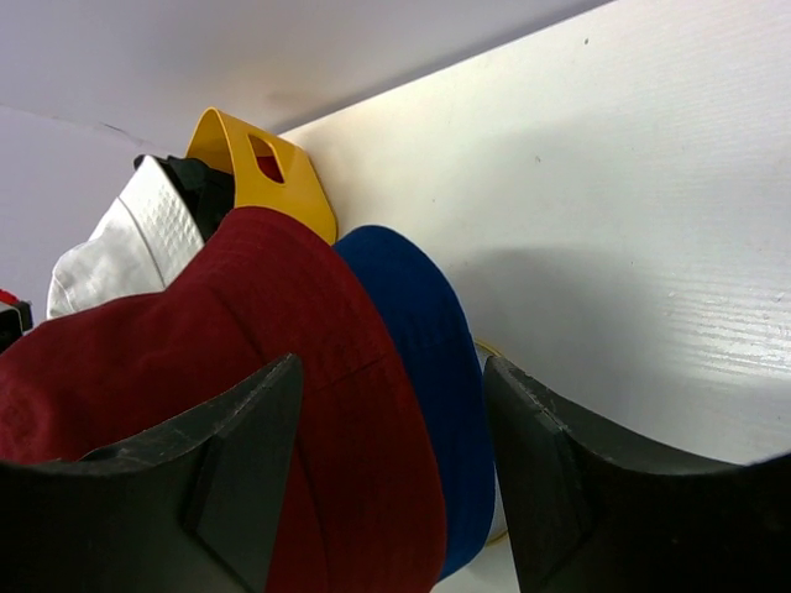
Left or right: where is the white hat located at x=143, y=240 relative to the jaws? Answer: Left.
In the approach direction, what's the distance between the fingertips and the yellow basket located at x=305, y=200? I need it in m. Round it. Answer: Approximately 0.30m.
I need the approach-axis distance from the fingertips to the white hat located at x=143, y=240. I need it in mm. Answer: Approximately 247mm.
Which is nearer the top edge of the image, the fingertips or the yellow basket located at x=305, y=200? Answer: The yellow basket located at x=305, y=200.
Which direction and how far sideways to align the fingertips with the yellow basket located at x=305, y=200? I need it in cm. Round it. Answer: 8cm to the left.
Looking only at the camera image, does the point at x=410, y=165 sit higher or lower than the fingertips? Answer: Higher.
